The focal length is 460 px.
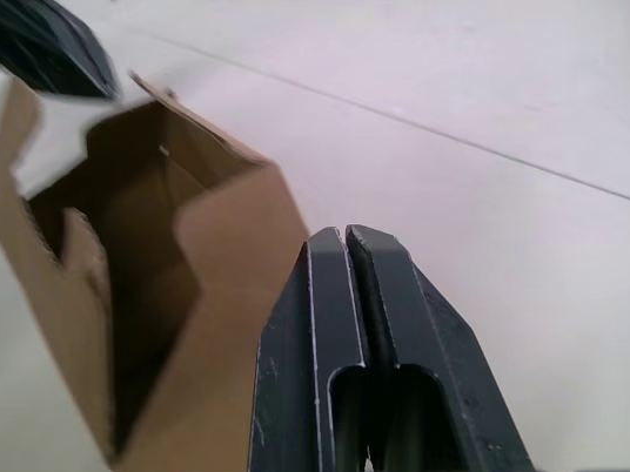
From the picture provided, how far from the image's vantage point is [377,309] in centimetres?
6.7

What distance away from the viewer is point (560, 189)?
229mm

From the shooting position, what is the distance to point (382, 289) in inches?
2.70

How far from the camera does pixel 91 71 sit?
0.152 metres

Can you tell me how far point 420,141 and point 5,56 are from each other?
20.4 cm

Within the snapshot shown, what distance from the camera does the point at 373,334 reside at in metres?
0.065

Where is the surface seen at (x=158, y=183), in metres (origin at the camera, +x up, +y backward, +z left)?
(0.021, -0.183, 0.063)

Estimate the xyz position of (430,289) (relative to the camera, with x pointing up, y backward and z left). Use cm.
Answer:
(-0.8, -7.3, -1.8)

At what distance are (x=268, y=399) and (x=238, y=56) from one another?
35.6 centimetres

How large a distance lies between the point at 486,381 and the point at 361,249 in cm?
2.9

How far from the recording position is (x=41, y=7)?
15.2 centimetres

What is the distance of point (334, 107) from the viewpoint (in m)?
0.302

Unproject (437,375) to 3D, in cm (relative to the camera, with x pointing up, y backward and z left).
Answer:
(-1.8, -6.0, -1.6)

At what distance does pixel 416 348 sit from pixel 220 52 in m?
0.368

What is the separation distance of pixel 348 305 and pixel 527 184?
0.198m

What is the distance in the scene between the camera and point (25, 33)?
0.147 m

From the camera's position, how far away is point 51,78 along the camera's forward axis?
0.153m

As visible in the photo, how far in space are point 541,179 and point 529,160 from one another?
1.6 cm
